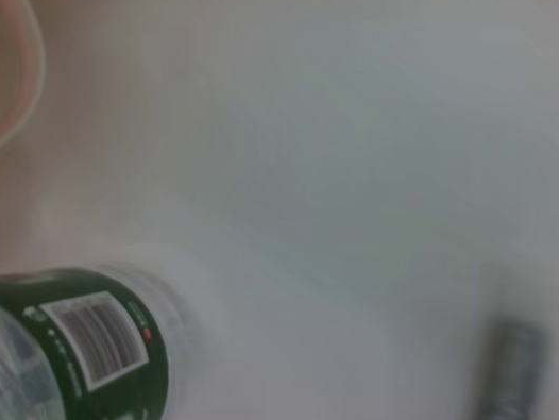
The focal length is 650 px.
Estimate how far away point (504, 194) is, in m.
0.19
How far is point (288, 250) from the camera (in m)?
0.20
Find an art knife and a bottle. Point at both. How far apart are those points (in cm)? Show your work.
Art knife: at (509, 372), depth ~ 18.1 cm
Bottle: at (73, 351), depth ~ 13.2 cm
Offset in the image plane ~ 10.5 cm
Depth offset = 18.1 - 13.2 = 4.9 cm
Distance = sqrt(offset in the image plane**2 + depth offset**2) = sqrt(10.5**2 + 4.9**2) = 11.6 cm
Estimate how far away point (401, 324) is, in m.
0.19
